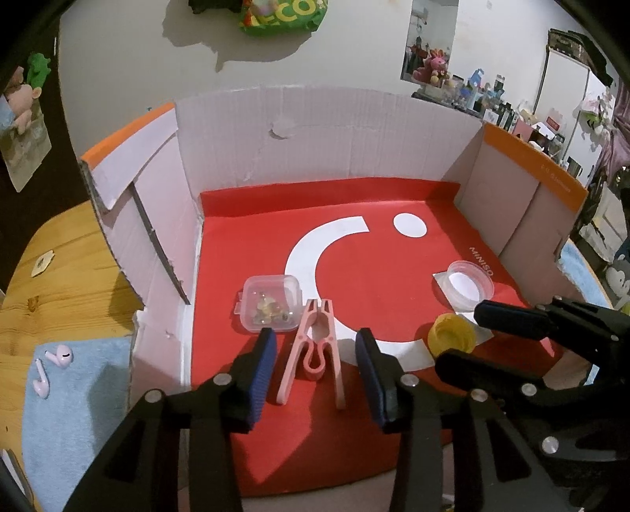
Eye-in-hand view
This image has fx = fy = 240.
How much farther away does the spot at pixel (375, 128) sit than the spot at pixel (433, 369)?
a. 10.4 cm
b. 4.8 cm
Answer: b
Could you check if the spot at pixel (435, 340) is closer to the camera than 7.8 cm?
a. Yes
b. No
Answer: b
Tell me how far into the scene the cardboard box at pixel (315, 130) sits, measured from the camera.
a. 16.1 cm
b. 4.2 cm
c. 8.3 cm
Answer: a
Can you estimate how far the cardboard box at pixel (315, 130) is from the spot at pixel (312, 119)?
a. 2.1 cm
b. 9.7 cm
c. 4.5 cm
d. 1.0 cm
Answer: d
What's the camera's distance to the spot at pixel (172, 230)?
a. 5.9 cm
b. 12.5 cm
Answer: b
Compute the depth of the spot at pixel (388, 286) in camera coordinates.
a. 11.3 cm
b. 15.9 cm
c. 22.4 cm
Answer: b
